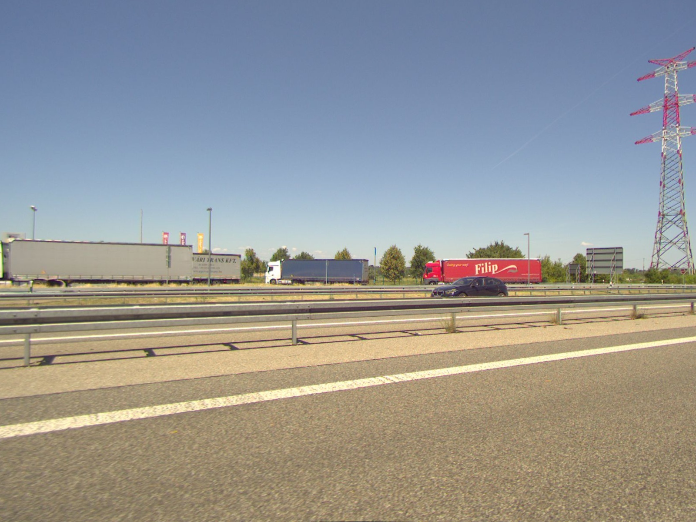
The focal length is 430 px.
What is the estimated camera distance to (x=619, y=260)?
151 ft

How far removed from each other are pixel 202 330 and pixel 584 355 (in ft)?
24.3

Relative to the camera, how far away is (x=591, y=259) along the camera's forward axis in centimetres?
4892

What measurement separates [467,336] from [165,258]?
24.3m

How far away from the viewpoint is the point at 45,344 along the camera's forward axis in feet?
24.6

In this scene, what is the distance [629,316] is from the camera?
1322 cm

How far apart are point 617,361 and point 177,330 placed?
8.44 m

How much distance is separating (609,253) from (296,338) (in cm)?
4928

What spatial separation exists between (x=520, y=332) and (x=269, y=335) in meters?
5.45

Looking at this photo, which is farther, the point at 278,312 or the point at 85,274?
the point at 85,274

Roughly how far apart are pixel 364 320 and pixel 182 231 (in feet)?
227

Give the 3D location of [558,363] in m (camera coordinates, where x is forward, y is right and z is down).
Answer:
(6.44, 3.23, 1.50)

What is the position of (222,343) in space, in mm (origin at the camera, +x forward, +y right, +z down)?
(7858, -2272, 1450)

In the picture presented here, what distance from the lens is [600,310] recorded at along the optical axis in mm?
14954

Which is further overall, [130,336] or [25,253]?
[25,253]

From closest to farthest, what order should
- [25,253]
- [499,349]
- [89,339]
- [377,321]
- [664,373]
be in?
[664,373] → [499,349] → [89,339] → [377,321] → [25,253]

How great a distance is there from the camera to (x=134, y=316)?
6.56 meters

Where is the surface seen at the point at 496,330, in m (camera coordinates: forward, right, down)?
(9.63, 3.40, 1.53)

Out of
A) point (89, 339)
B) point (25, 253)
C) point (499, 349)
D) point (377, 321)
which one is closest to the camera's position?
point (499, 349)

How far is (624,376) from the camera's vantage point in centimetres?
582

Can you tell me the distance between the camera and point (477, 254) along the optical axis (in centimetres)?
7110

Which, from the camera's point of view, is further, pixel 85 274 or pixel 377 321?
pixel 85 274

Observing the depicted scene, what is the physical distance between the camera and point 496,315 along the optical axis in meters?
13.1
